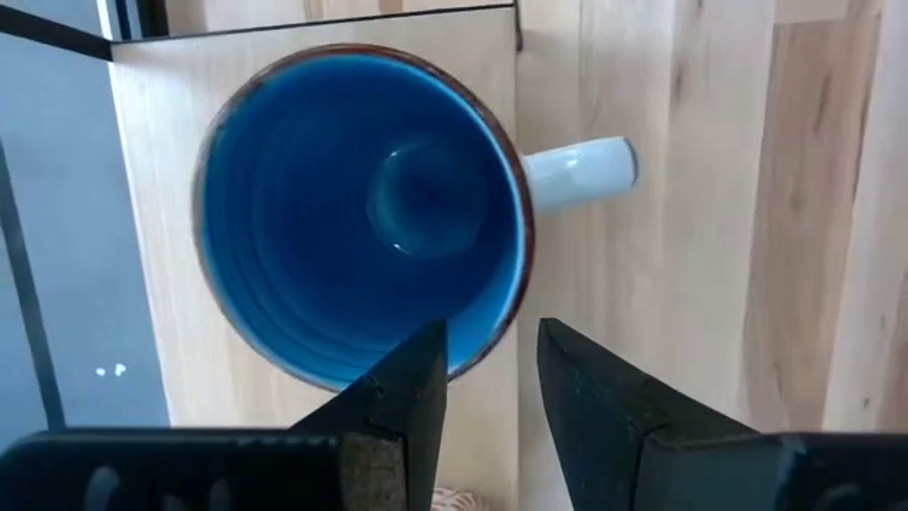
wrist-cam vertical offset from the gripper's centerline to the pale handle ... up by 36 mm
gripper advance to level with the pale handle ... 23 mm
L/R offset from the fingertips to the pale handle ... right by 22 mm
